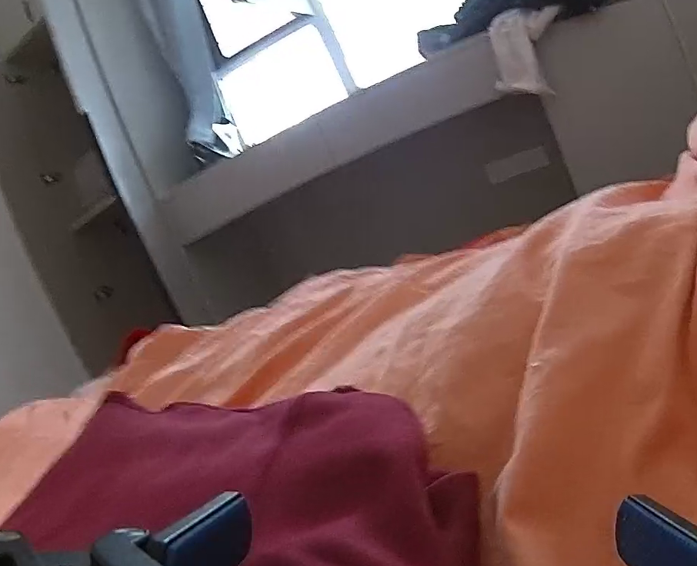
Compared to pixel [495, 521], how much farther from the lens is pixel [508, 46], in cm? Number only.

132.3

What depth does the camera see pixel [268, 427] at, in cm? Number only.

24.8

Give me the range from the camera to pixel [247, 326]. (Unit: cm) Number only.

75.2

